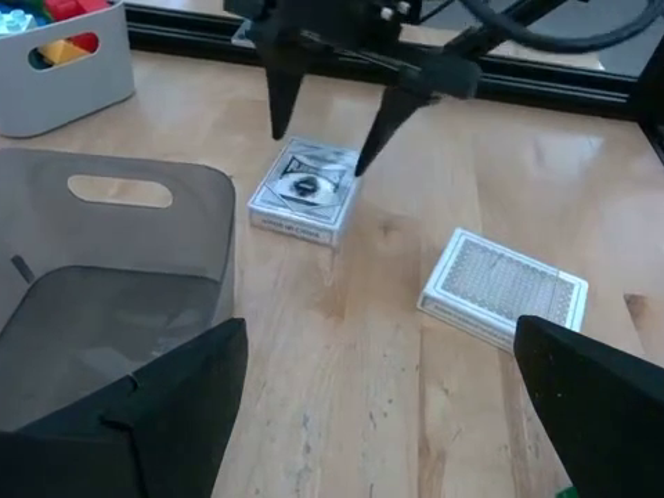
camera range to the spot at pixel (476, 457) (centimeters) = 22.1
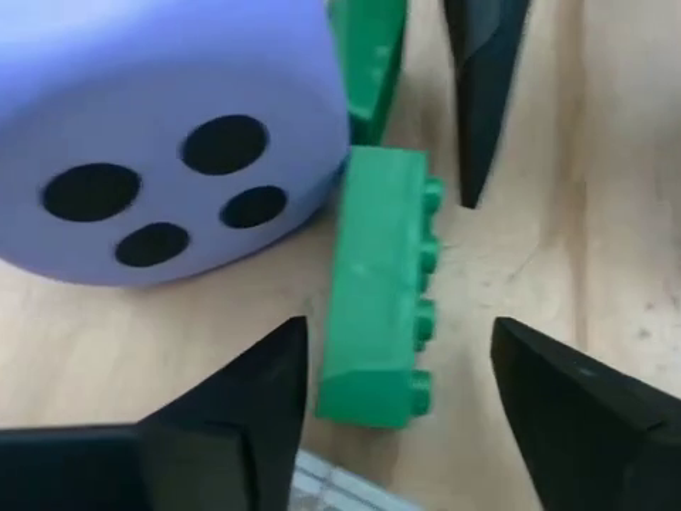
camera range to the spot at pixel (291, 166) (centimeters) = 10.4
